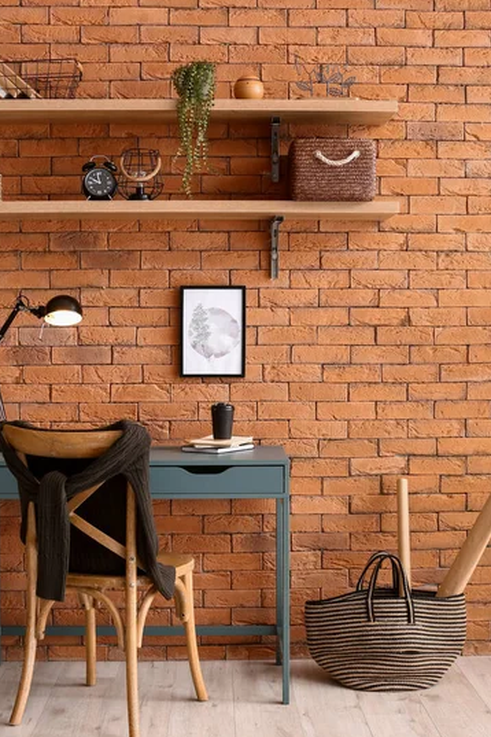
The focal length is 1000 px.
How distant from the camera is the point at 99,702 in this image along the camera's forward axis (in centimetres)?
340

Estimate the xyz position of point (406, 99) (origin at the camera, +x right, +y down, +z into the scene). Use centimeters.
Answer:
(63, -105, 388)

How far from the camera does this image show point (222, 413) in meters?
3.60

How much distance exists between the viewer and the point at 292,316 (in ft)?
12.8

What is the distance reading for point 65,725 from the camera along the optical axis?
318cm

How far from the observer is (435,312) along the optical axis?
390cm

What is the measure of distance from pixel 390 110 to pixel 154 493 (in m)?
1.61

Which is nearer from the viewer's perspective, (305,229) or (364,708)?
(364,708)

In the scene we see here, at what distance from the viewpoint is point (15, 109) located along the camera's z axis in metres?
3.61

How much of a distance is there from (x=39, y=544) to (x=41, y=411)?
2.96 feet

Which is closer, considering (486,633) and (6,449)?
(6,449)

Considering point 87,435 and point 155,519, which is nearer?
point 87,435

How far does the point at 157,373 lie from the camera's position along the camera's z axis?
3885 millimetres

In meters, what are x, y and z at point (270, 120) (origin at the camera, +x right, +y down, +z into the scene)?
(0.10, -0.94, 3.79)

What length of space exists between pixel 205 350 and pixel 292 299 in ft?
1.30

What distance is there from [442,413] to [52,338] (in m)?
1.55

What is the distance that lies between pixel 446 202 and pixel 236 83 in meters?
0.94

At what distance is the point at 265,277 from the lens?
3.89 meters

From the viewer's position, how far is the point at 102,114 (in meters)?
3.69

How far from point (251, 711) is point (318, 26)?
2529mm

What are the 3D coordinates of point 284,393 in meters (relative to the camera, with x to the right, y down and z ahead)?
(0.15, 0.10, 3.89)
